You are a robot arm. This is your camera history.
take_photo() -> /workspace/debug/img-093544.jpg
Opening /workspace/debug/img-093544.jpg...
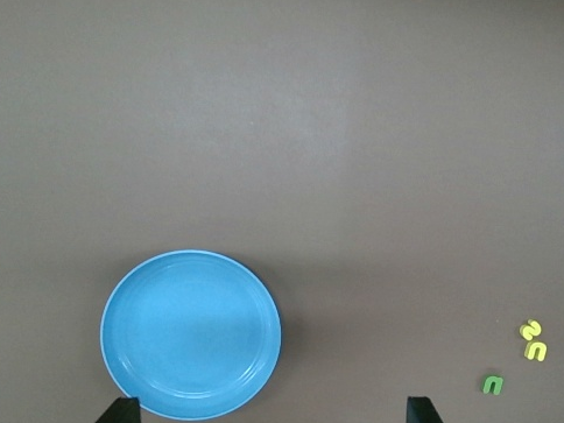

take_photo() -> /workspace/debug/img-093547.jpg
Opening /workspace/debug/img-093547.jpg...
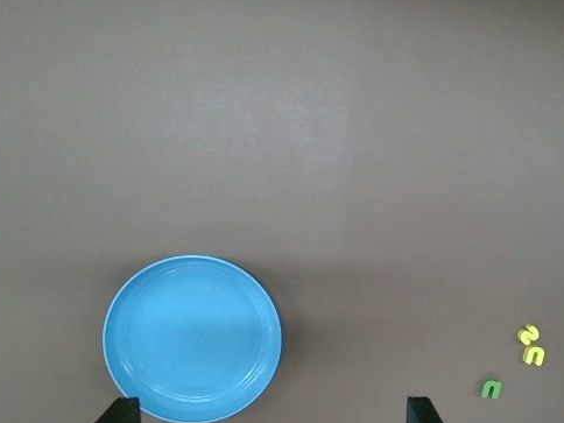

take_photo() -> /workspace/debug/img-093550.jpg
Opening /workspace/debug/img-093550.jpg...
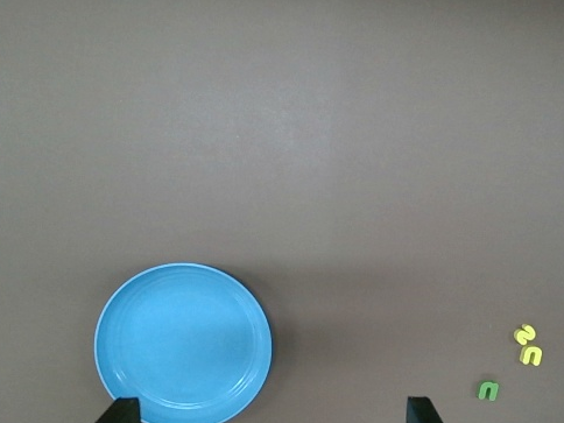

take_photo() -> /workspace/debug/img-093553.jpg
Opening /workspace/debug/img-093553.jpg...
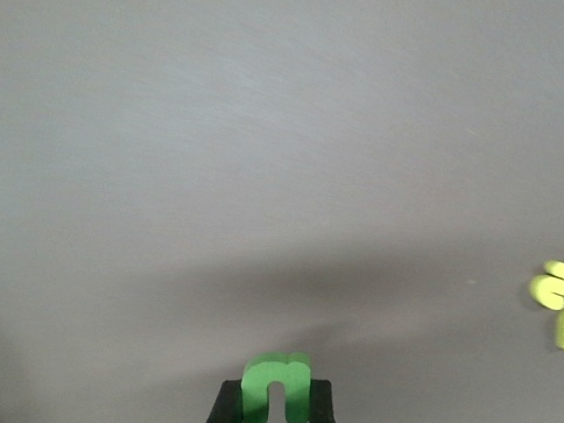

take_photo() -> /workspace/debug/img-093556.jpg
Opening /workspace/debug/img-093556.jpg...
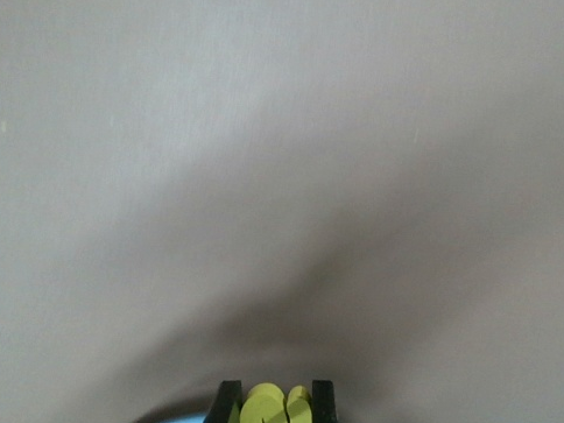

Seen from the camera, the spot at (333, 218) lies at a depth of 22.0 cm.
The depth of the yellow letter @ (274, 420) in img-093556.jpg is 14.1 cm.
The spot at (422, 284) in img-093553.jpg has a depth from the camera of 23.5 cm.
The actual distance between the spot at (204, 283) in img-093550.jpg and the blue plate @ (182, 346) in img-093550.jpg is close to 8.1 cm.
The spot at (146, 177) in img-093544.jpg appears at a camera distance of 51.1 cm.
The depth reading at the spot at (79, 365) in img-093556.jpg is 22.5 cm.
